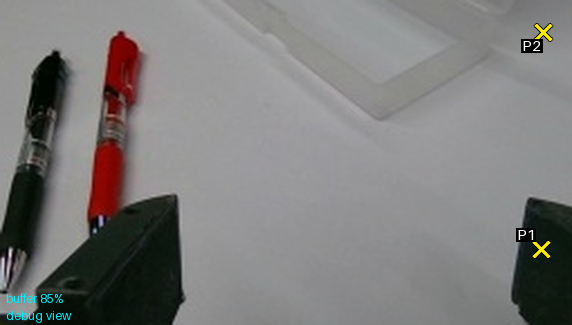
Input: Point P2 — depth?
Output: 242 millimeters.
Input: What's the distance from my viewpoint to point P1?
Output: 88 millimeters.
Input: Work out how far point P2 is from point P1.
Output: 192 millimeters.
